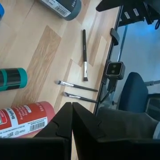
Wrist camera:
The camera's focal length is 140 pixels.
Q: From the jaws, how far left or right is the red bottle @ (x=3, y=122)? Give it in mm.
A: Estimate: 86 mm to the left.
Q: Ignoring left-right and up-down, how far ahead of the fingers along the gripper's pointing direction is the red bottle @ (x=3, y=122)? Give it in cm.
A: 6.2 cm from the fingertips.
